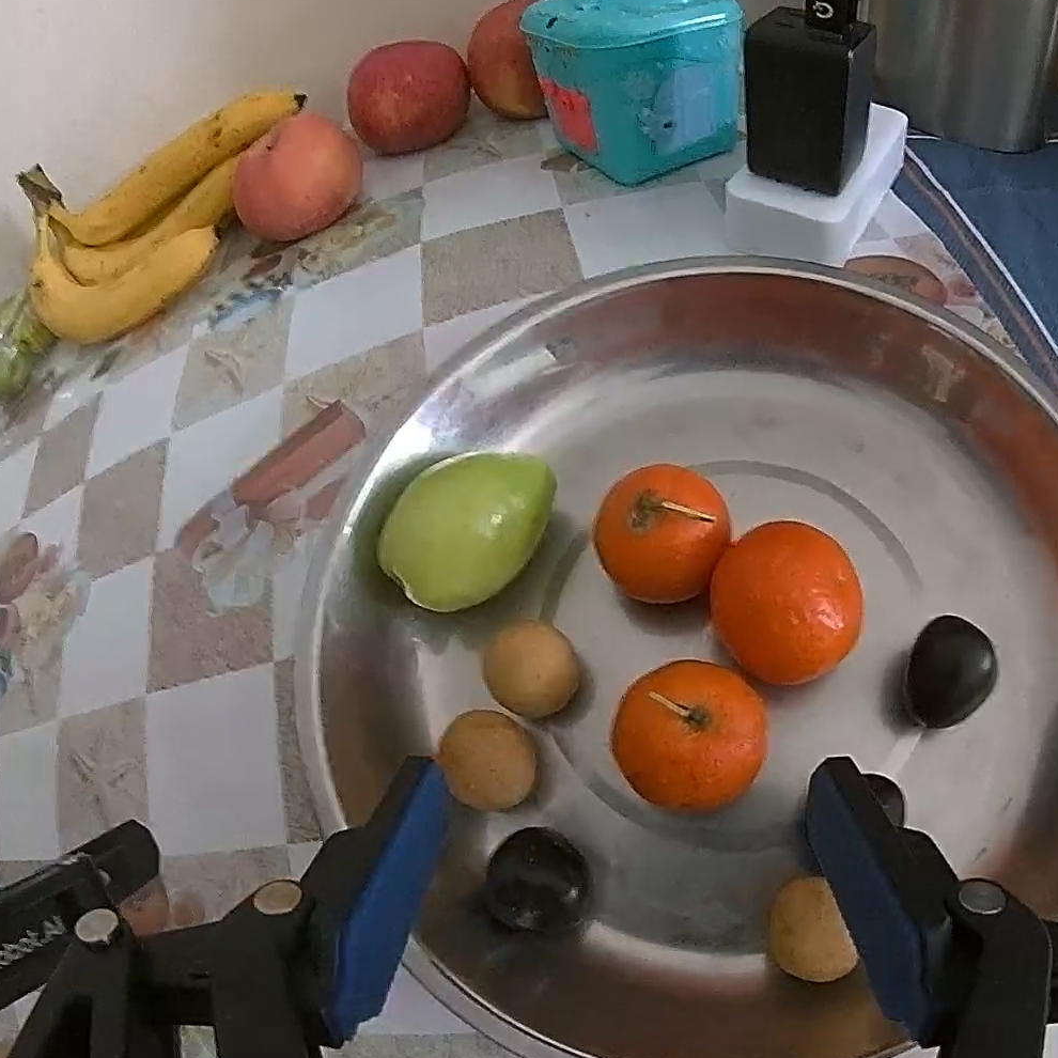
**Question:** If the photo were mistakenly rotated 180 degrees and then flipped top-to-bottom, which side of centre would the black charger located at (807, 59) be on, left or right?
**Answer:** left

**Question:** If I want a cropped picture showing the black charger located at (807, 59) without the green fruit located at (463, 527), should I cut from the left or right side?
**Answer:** left

